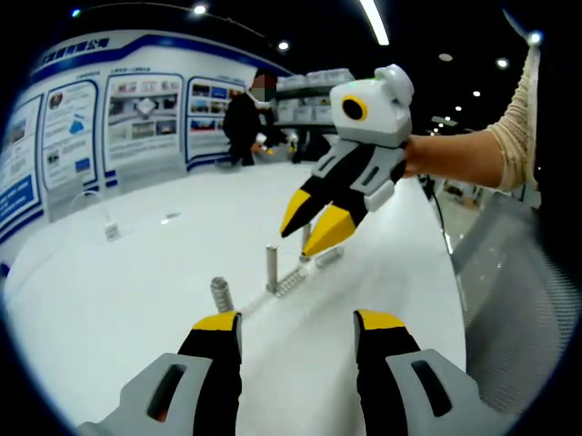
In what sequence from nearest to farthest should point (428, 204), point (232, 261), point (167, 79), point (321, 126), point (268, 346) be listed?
point (268, 346)
point (232, 261)
point (428, 204)
point (167, 79)
point (321, 126)

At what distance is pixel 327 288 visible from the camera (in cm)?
22.4

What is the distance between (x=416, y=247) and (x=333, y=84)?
8.183ft

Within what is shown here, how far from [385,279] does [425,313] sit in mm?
78

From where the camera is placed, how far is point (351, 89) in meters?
0.138

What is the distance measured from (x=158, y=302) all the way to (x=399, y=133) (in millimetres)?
313

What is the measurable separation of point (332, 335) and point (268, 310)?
7.2cm

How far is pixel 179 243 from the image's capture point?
0.980 ft

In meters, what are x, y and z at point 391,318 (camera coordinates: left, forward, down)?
(-0.051, 0.083, 0.050)

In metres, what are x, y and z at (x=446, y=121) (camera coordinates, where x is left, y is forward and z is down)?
(-4.405, 3.698, -2.929)

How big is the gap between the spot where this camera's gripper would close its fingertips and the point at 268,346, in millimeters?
67

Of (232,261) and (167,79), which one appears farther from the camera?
(167,79)

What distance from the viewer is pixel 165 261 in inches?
9.77

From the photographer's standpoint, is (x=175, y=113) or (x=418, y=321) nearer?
(x=418, y=321)

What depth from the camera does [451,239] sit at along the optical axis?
200.2 centimetres

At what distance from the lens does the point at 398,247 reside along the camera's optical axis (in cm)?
31.5

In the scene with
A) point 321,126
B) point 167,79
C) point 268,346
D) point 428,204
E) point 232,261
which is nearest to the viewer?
point 268,346

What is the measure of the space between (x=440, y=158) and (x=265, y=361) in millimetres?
297

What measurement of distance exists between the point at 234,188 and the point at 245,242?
1.378 ft

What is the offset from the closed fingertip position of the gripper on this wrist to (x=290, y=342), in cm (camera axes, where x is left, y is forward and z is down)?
(0.7, 3.6, 5.2)

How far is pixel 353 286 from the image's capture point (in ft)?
0.738

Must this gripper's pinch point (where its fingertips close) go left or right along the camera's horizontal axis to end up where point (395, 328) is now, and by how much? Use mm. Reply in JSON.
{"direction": "right", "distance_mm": 45}

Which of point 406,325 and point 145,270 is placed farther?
point 145,270

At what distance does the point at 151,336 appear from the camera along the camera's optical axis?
0.421 feet

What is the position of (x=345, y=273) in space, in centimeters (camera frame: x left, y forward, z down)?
(-7.0, 25.0, 7.0)

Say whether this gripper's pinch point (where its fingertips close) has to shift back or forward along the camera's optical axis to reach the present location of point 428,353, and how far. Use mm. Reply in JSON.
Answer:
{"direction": "back", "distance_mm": 68}

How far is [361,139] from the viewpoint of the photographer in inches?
7.00
